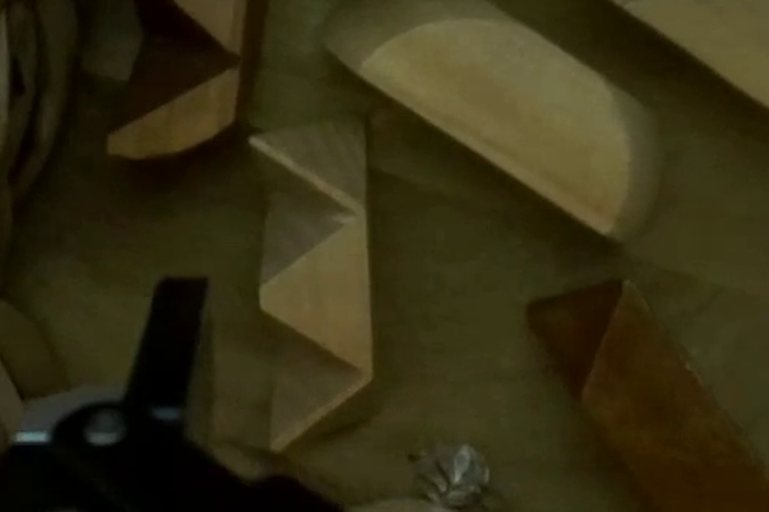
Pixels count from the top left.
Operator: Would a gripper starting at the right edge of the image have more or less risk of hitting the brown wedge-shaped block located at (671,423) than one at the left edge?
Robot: more
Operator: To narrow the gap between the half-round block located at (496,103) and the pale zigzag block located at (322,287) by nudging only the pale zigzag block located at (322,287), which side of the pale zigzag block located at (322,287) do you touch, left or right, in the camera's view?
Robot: left
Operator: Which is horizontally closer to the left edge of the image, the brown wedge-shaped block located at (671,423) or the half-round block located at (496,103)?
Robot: the half-round block
